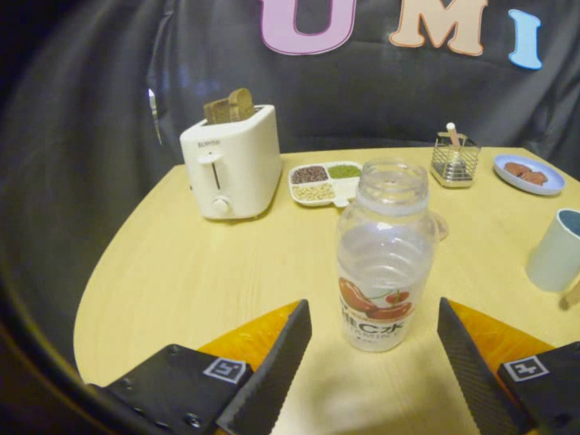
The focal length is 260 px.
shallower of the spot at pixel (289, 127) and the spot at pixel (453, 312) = the spot at pixel (453, 312)
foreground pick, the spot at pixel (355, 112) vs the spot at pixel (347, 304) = the spot at pixel (347, 304)
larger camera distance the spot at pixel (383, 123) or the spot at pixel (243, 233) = the spot at pixel (383, 123)
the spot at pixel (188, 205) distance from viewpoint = 50.1 centimeters
